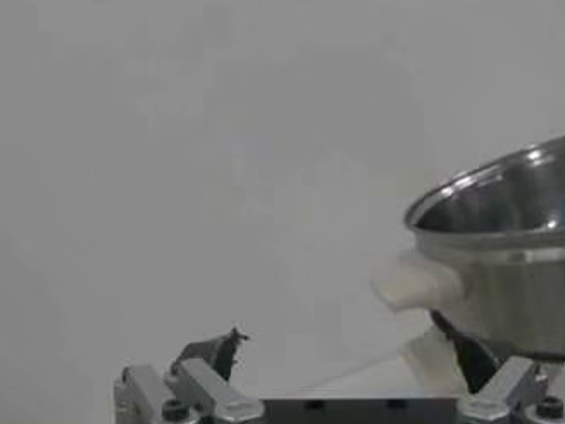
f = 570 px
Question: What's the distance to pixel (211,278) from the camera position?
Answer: 64.1 cm.

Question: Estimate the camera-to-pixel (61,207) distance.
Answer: 61.6 cm.

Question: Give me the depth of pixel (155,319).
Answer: 64.3 cm.

